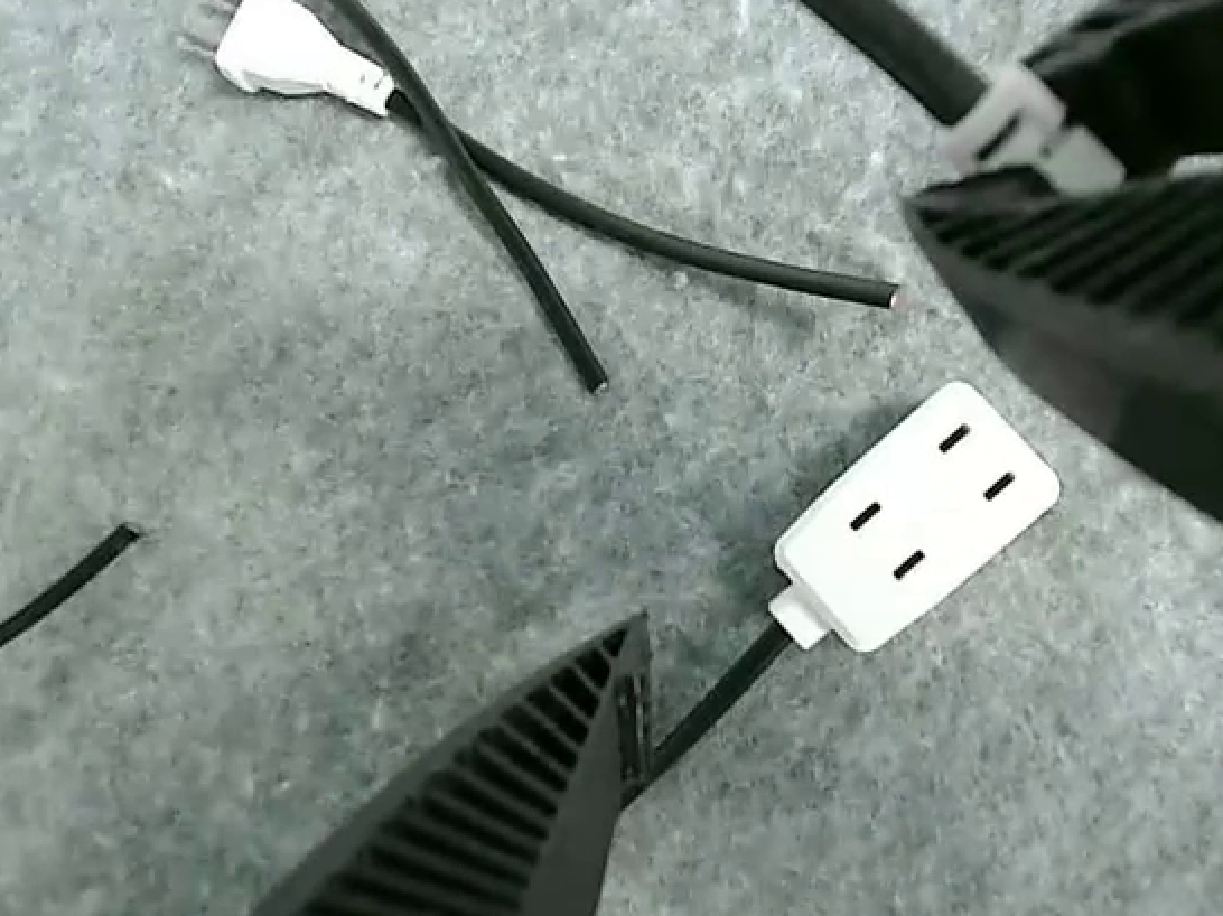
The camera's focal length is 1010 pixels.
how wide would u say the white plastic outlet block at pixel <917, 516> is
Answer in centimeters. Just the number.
2.8
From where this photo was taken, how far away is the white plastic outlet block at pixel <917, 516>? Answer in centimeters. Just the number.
18.4
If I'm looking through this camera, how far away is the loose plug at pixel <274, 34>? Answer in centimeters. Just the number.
22.6
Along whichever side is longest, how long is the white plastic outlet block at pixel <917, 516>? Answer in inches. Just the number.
2.2
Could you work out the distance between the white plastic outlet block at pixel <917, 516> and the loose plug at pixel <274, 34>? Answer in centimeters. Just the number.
17.7
